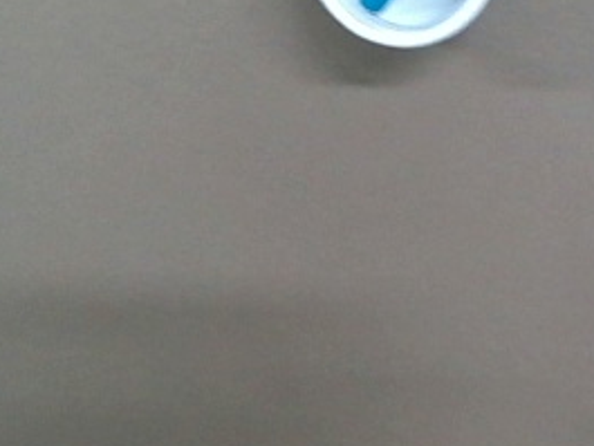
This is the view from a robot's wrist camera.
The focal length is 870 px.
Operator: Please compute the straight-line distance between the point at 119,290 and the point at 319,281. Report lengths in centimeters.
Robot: approximately 13.0 centimeters
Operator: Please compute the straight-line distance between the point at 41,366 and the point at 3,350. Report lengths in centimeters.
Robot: approximately 2.7 centimeters
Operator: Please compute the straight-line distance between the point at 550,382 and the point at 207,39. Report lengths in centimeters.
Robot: approximately 30.0 centimeters
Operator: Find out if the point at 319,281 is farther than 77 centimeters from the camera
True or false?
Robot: false
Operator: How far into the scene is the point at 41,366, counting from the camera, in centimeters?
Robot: approximately 60.0 centimeters
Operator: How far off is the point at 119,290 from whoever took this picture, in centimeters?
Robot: approximately 57.8 centimeters
